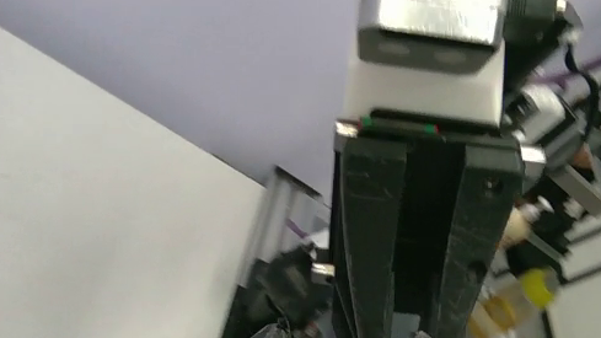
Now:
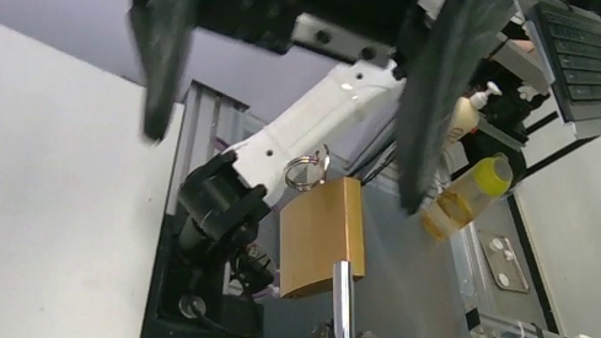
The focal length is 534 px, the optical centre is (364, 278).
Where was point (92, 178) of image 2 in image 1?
[179, 245]
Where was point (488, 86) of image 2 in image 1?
[538, 200]
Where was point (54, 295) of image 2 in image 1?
out of view
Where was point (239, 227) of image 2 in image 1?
[309, 309]
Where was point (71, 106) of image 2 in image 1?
[170, 178]
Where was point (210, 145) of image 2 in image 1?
[283, 226]
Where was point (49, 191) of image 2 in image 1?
[141, 252]
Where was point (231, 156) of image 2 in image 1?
[314, 244]
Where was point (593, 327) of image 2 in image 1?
out of view
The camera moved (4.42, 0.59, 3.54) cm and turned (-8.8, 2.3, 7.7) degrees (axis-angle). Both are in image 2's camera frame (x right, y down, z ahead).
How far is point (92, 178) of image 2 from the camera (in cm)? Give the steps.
In image 1: (179, 245)
Lens distortion: small
With the camera's turn undone = (179, 245) rotated by (8.8, -2.3, -7.7) degrees = (143, 188)
Disparity in x = 143 − 92 = 51 px
Pixels from centre = 143 − 364 = -221 px
Depth = (focal length × move right − pixels from centre × move ahead) / disparity = (534 × 4.42 − (-221) × 3.54) / 51 = (2360.28 − (-782.34)) / 51 = 3142.62 / 51 = 61.6 cm
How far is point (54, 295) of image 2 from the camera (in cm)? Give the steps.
In image 1: out of view, so can't triangulate
Depth ≈ 52.0 cm
